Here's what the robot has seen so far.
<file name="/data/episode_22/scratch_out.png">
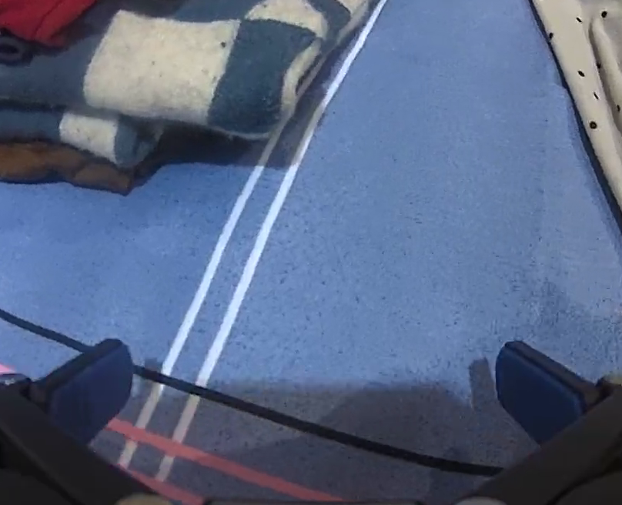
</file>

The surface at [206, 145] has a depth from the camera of 24cm.
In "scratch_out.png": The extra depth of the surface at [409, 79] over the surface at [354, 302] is 6cm.
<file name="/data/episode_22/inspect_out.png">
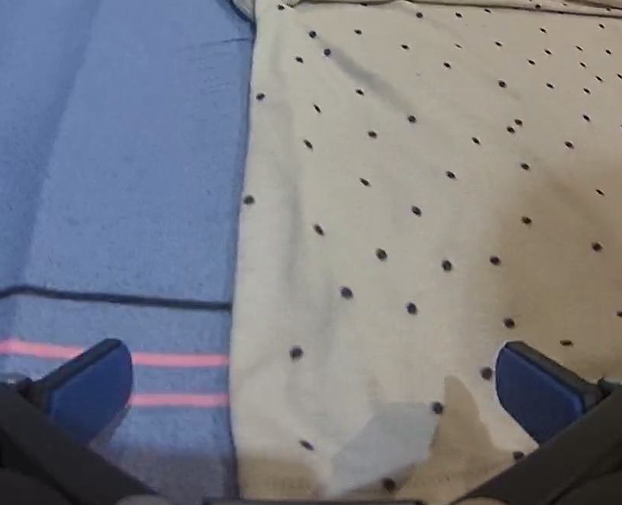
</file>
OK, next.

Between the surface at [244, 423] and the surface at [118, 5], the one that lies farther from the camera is the surface at [118, 5].
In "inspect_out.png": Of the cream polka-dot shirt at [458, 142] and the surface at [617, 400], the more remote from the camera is the cream polka-dot shirt at [458, 142].
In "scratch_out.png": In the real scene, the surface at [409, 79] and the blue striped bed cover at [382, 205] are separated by 8cm, point to point.
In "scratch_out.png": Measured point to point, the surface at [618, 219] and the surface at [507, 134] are 6cm apart.
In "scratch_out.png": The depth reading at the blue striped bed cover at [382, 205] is 22cm.
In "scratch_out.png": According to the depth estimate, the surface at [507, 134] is 24cm from the camera.
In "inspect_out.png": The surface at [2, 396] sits 8cm from the camera.
